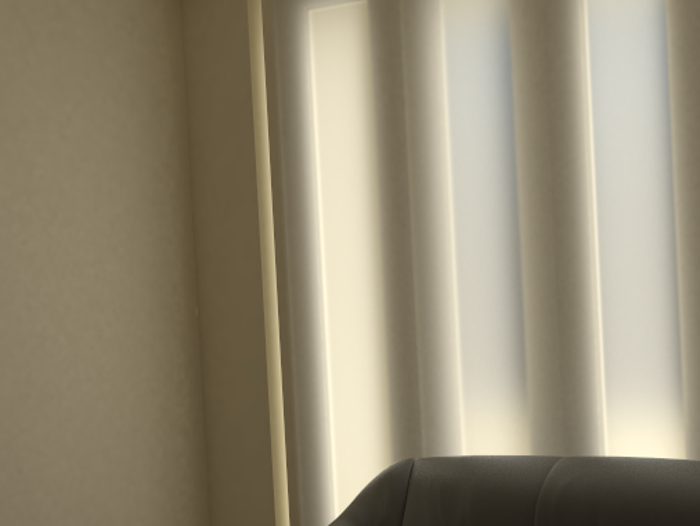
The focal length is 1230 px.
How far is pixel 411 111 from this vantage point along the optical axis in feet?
13.4

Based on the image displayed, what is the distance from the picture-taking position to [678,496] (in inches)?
124

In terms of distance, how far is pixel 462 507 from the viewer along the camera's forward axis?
3.55m

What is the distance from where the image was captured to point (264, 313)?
4.59 metres

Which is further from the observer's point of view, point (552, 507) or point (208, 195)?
point (208, 195)

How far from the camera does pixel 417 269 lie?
4.10 metres

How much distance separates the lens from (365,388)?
427cm

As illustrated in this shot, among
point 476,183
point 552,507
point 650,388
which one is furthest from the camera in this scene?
point 476,183

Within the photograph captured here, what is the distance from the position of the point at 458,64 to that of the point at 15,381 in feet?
5.89

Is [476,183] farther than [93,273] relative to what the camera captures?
No

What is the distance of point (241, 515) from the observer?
4.71m

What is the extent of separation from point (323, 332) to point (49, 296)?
938mm

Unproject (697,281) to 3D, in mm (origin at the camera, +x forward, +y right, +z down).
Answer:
(3462, 1002, 54)

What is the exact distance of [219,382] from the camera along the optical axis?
15.6ft

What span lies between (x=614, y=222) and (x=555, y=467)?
2.47ft

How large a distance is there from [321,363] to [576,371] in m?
1.03

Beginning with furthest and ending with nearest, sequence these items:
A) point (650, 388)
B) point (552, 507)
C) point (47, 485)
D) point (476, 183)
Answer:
1. point (47, 485)
2. point (476, 183)
3. point (650, 388)
4. point (552, 507)

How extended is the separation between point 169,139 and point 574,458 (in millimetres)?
2086

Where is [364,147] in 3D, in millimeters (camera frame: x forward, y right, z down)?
(4223, 52, -396)

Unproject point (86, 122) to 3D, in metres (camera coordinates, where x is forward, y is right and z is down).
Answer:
(4.43, -0.92, -0.49)

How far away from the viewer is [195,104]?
476 cm

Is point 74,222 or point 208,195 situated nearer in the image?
point 74,222

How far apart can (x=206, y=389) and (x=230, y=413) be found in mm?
147
